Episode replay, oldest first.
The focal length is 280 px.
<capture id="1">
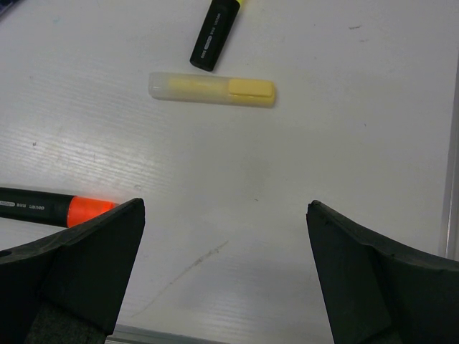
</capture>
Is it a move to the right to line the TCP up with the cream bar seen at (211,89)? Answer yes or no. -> No.
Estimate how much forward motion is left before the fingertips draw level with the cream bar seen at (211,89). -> Roughly 14.3 centimeters.
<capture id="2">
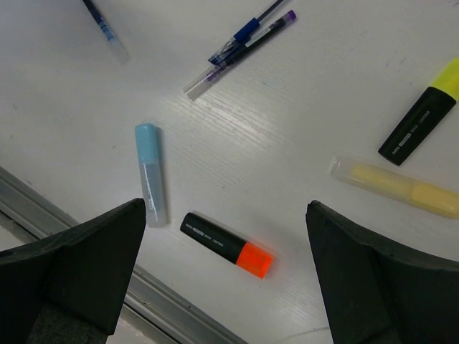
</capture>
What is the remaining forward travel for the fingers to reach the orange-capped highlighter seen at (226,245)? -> Roughly 4.9 centimeters.
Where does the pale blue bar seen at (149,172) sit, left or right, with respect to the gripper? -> Left.
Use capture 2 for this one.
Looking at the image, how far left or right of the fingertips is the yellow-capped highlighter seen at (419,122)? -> Right 17.3 centimeters.
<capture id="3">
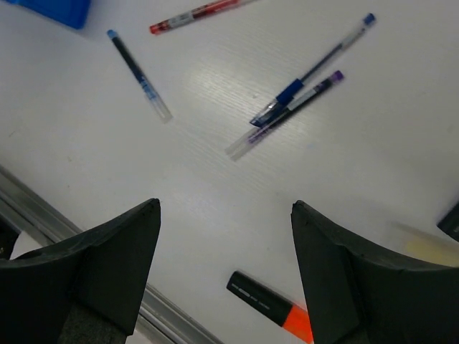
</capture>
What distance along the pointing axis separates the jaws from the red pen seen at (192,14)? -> Roughly 25.3 centimeters.
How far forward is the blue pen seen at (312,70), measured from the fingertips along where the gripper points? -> Roughly 17.3 centimeters.
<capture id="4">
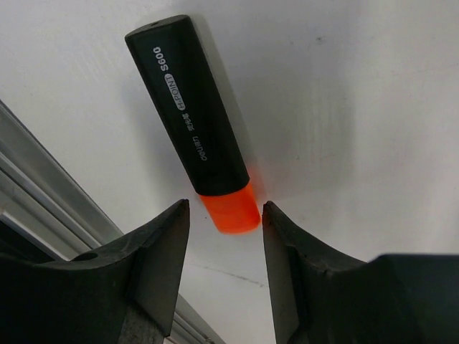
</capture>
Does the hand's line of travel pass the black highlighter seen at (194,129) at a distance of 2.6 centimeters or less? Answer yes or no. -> No.
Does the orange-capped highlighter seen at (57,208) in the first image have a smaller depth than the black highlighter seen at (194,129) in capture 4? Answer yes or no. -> No.
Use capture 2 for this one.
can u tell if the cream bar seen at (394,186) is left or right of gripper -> Right.
